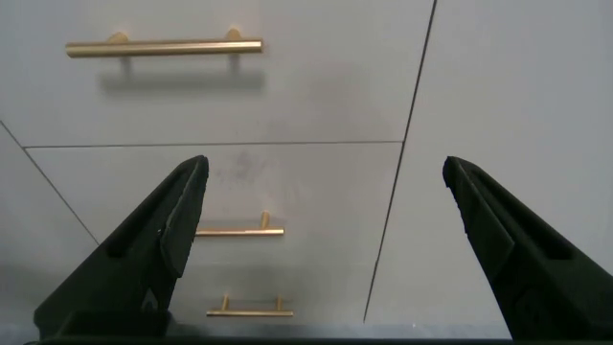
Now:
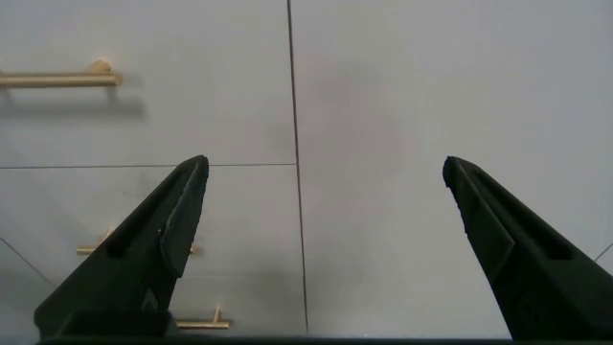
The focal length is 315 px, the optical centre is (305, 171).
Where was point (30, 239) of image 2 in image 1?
[111, 224]
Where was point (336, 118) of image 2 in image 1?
[451, 91]
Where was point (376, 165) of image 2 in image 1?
[476, 142]
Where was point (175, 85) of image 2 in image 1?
[304, 55]
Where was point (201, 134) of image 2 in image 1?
[314, 109]
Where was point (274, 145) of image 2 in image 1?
[383, 120]
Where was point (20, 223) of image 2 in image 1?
[107, 207]
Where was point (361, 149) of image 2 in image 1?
[466, 125]
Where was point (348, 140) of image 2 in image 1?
[456, 115]
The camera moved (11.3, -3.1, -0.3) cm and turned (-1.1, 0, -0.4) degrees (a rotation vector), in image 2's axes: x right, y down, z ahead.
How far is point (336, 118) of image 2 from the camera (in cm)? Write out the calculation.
Same point in image 1: (451, 91)
Lens distortion: small
With the camera's turn undone = (451, 91) rotated by (1.1, 0, 0.4) degrees = (452, 86)
Parallax in x = 452 - 336 = 116 px
Pixels from centre = 452 - 305 = 147 px
Depth = (focal length * move right - pixels from centre * move ahead) / parallax = (315 * 11.3 - 147 * (-0.3)) / 116 = (3559.5 - (-44.1)) / 116 = 3603.6 / 116 = 31.1 cm
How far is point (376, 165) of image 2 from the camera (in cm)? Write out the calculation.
Same point in image 1: (476, 142)
Lens distortion: small
With the camera's turn undone = (476, 142) rotated by (1.1, 0, 0.4) degrees = (477, 137)
Parallax in x = 477 - 376 = 101 px
Pixels from centre = 477 - 305 = 172 px
Depth = (focal length * move right - pixels from centre * move ahead) / parallax = (315 * 11.3 - 172 * (-0.3)) / 101 = (3559.5 - (-51.6)) / 101 = 3611.1 / 101 = 35.8 cm
